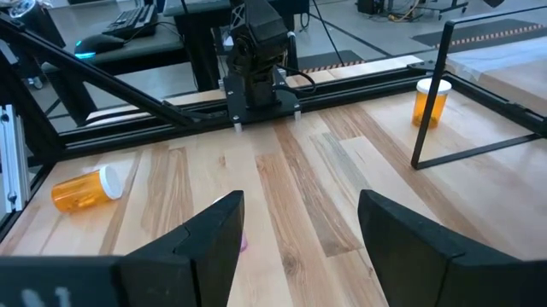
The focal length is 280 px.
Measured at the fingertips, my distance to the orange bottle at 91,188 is 34.4 centimetres.
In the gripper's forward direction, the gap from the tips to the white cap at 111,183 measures 22.7 centimetres.
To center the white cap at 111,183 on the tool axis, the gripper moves 22.8 centimetres left and 10.6 centimetres down.
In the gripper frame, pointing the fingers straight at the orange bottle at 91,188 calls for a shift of 24.6 centimetres left and 10.7 centimetres down.
